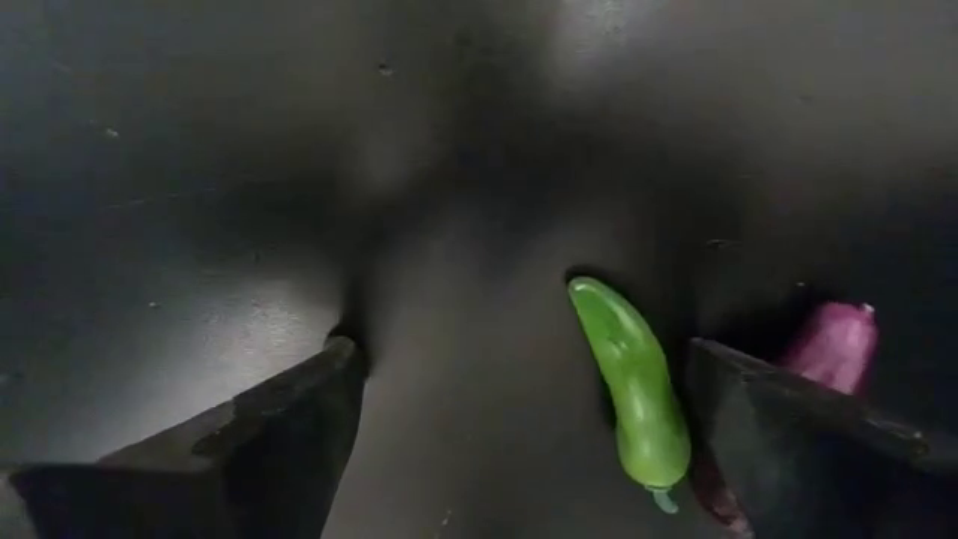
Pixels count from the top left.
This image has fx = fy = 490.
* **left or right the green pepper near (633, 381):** Right
